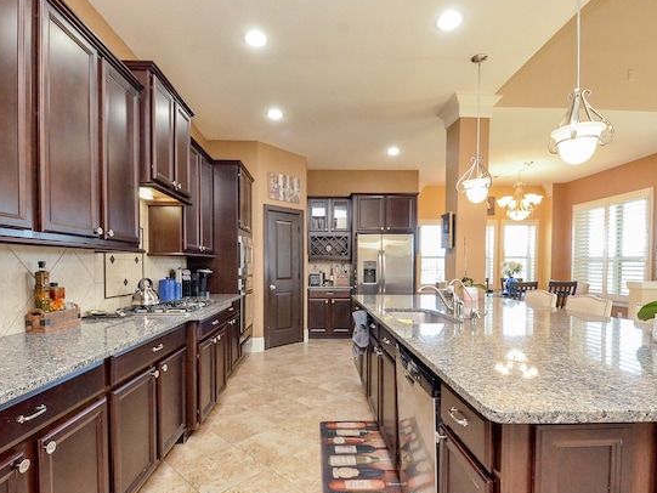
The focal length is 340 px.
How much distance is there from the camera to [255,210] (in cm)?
478

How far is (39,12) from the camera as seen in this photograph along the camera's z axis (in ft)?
4.38

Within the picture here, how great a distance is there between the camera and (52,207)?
1.40 metres

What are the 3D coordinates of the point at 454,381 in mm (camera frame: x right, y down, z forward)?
(392, 422, 1063)

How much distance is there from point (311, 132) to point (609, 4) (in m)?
3.37

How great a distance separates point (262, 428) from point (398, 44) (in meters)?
3.15

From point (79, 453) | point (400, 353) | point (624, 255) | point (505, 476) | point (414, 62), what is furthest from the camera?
point (624, 255)

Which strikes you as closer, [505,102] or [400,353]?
[400,353]

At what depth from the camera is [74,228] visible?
60.7 inches

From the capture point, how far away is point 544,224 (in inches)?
299

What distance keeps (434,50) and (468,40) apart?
0.82 feet

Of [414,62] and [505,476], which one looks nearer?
[505,476]

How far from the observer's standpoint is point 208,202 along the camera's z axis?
3.66 metres

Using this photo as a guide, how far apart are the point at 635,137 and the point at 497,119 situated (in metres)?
2.23

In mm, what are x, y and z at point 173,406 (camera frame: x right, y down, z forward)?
(-1005, 1028, 2134)

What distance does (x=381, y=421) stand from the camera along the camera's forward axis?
2343 millimetres

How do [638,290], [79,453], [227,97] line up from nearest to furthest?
[79,453] < [227,97] < [638,290]

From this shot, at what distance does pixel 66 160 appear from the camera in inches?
58.8

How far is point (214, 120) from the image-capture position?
405 centimetres

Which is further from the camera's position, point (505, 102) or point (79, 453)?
point (505, 102)

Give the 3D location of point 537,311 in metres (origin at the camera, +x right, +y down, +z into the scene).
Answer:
(1.58, 0.49, 2.60)

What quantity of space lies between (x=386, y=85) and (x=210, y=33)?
164 centimetres

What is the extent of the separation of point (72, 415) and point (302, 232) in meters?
4.36
